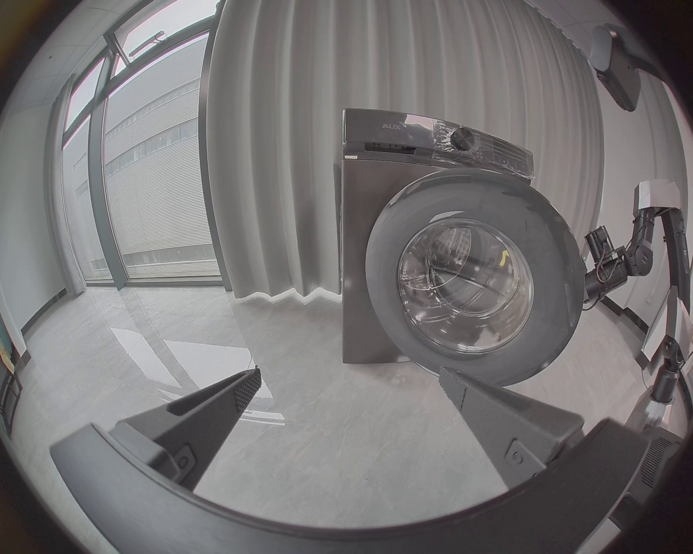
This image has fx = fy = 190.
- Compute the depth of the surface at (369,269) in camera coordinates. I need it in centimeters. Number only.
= 49.6
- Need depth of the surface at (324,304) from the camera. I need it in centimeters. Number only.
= 113.8
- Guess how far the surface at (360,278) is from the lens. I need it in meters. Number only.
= 0.546
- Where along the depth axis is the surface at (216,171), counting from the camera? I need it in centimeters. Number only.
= 78.3
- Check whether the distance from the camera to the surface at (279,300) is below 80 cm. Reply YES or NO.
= NO
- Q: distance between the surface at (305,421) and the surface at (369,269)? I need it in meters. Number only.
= 0.538
